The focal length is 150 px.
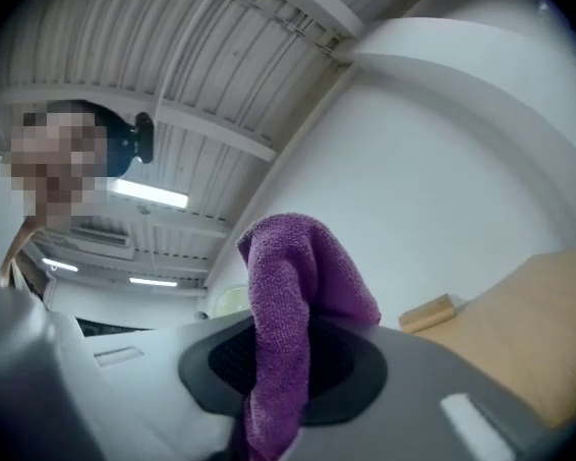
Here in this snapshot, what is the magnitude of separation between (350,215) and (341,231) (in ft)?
0.393

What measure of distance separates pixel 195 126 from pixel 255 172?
920mm

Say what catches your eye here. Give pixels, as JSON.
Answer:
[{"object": "cloth", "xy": [286, 313]}]

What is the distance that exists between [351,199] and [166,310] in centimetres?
453.4

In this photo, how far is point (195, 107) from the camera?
1161 millimetres

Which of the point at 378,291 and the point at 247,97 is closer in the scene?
the point at 378,291

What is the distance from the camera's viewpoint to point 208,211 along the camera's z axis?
7.594 ft

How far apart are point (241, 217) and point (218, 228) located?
64.3 cm

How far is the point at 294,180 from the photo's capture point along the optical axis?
4.708 feet

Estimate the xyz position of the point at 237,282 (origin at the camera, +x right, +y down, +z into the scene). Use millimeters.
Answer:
(-741, 765, 2142)

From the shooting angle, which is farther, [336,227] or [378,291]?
[336,227]

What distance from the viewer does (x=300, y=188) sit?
1345mm

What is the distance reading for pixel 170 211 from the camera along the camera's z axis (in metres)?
2.067

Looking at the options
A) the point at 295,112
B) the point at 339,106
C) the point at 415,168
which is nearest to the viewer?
the point at 415,168

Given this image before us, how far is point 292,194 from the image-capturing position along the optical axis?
1.424 metres

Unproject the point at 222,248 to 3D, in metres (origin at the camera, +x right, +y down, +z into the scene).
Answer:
(-1.178, 0.328, 2.630)

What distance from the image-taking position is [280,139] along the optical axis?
1.564m

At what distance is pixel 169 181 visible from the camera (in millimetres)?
1714
